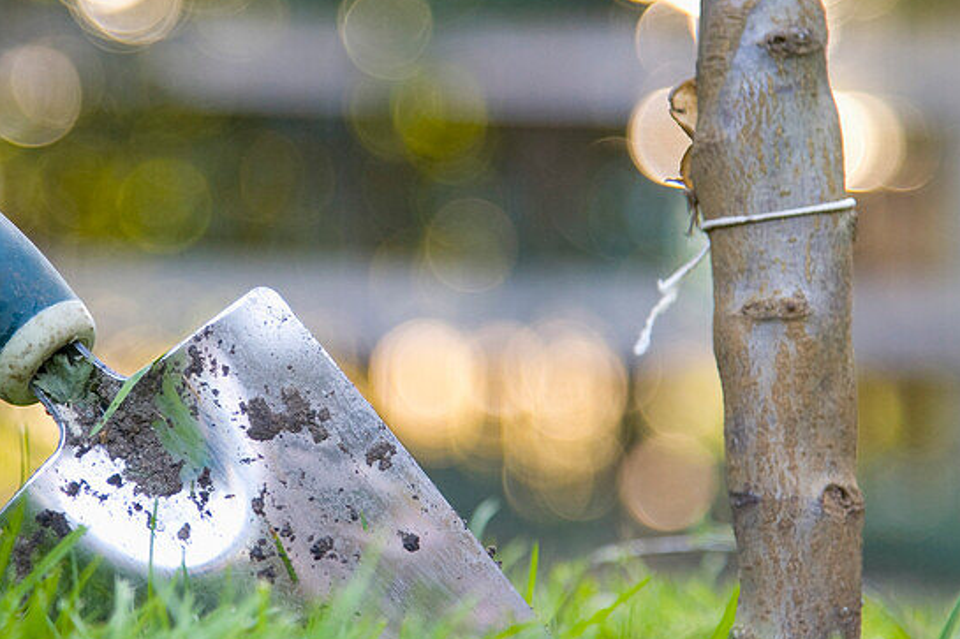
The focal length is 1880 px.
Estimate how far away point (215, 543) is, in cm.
51.1
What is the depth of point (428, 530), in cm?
51.0
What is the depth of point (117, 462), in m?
0.522
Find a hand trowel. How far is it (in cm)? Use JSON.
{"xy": [203, 440], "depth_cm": 52.0}
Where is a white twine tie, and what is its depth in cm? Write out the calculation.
Pixel: (701, 250)
Edges: (633, 349), (849, 196)
Size in the image = sqrt((849 - 633)**2 + (349 - 196)**2) = 265 px
Actual size ~ 7.8 cm
Distance from the camera = focal length * actual size / size in the image = 1880 * 7.8 / 265 = 55.3 cm
